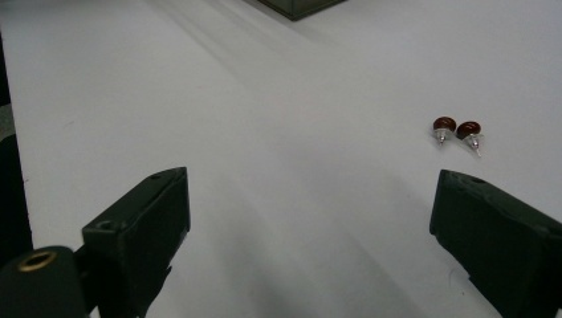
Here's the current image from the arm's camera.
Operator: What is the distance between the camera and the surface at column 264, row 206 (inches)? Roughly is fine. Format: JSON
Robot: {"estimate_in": 6}
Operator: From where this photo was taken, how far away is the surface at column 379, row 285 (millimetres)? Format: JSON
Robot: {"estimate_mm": 116}
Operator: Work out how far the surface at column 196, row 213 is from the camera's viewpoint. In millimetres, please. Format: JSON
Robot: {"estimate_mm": 143}
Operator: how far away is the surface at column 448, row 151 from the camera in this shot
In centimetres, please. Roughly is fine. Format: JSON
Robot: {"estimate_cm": 15}
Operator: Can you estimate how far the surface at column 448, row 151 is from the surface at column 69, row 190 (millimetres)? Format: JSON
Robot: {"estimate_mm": 208}
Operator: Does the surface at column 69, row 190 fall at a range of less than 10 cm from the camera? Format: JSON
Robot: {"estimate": false}
